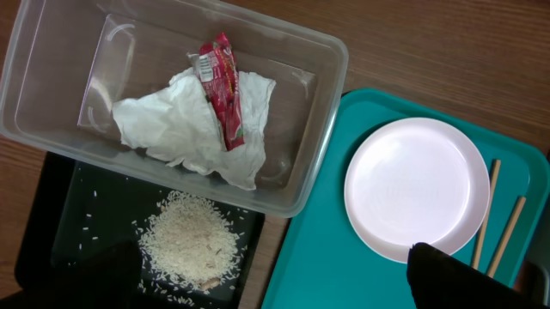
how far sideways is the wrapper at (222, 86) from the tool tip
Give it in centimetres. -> left by 6.7 cm
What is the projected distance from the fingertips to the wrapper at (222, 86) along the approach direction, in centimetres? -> 27.5 cm
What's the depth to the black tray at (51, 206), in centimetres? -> 35.5 cm
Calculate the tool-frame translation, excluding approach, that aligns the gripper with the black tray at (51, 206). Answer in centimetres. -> left by 28.8 cm; down by 14.3 cm
